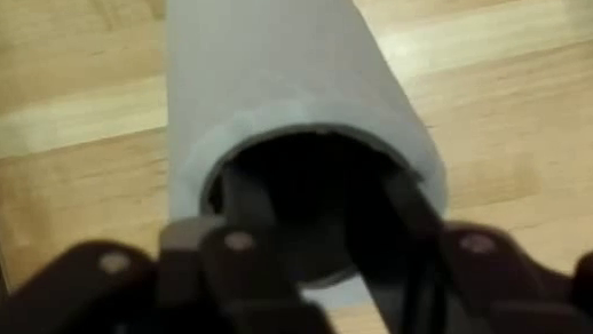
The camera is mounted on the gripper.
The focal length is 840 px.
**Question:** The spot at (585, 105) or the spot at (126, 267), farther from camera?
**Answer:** the spot at (585, 105)

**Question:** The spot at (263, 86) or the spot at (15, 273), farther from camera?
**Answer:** the spot at (15, 273)

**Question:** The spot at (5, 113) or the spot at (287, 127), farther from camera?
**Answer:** the spot at (5, 113)

